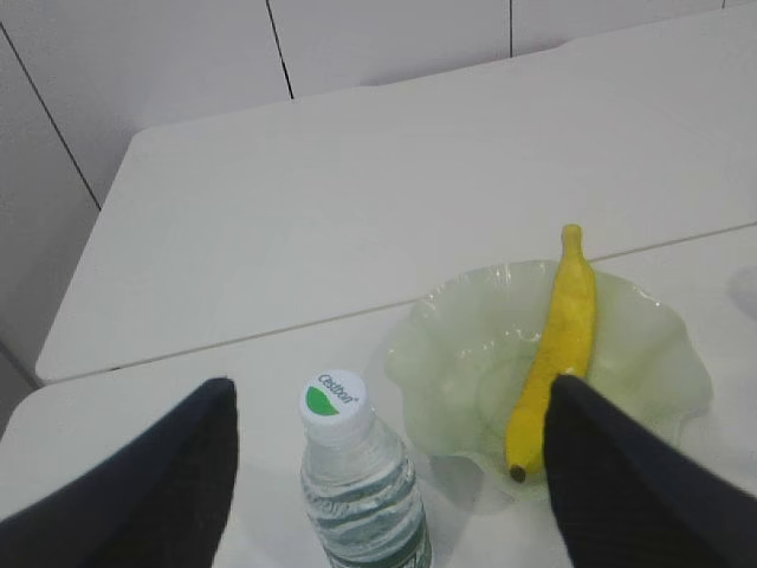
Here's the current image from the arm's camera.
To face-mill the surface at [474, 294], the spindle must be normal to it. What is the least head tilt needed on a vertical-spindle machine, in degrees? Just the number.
53

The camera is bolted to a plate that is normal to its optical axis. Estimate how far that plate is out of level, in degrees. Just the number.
51

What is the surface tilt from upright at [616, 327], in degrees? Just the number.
42

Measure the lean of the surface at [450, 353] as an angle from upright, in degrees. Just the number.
38

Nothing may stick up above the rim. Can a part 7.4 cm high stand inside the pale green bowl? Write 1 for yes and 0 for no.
0

